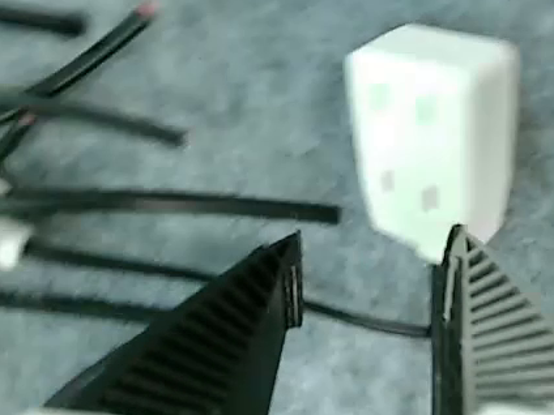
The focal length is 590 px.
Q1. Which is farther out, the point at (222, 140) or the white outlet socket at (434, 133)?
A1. Depth comparison of the point at (222, 140) and the white outlet socket at (434, 133): the farther is the point at (222, 140).

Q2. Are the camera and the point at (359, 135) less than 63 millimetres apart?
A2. No.

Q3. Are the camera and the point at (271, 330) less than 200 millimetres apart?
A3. Yes.

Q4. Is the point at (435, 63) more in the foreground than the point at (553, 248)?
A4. Yes.

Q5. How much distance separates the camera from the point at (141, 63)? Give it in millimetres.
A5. The camera's distance to the point at (141, 63) comes out to 140 millimetres.

